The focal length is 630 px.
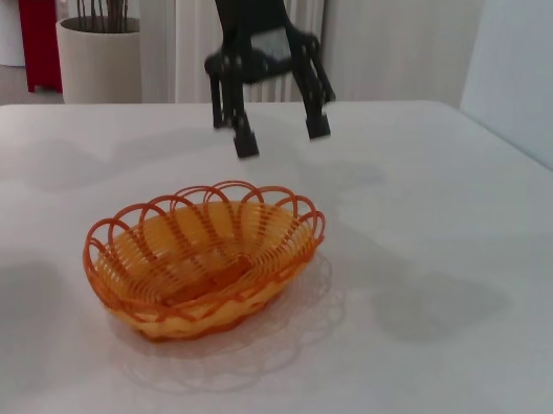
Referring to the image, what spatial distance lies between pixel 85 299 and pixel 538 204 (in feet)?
1.360

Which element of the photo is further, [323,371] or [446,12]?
[446,12]

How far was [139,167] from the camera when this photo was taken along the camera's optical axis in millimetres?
621

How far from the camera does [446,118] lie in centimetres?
81.9

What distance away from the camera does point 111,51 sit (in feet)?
7.771

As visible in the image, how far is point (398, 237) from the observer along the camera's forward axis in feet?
1.707

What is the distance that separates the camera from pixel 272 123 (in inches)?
30.08

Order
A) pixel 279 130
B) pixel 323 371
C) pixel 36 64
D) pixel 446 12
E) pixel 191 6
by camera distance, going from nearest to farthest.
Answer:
pixel 323 371 < pixel 279 130 < pixel 446 12 < pixel 191 6 < pixel 36 64

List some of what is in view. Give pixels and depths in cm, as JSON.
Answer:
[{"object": "plant pot", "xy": [95, 58], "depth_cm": 239.2}]

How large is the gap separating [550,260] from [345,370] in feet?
0.733

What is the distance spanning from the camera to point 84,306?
16.20 inches

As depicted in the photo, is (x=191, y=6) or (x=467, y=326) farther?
(x=191, y=6)

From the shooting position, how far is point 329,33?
5.151 feet

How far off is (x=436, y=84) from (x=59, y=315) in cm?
81.5

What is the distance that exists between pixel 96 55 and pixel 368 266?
7.010 feet

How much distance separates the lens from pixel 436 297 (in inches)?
17.51

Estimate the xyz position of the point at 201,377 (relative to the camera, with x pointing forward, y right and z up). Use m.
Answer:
(0.357, -0.042, -0.097)

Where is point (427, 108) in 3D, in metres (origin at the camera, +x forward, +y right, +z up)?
(0.852, 0.201, 0.132)
